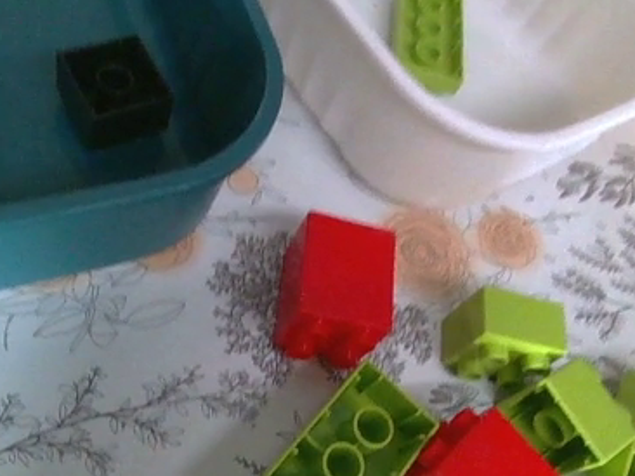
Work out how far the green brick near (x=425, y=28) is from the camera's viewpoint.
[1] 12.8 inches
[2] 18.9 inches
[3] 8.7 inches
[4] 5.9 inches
[1] 12.8 inches
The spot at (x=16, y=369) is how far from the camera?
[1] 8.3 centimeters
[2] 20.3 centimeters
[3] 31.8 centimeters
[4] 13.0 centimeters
[2] 20.3 centimeters
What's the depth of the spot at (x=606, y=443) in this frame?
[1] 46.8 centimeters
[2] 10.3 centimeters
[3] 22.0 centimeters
[3] 22.0 centimeters
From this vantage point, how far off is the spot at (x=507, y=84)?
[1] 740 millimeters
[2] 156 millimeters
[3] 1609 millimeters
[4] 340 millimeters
[4] 340 millimeters
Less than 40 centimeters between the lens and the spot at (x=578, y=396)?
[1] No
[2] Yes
[2] Yes
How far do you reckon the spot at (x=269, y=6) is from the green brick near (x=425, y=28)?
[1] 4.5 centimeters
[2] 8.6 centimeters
[2] 8.6 centimeters
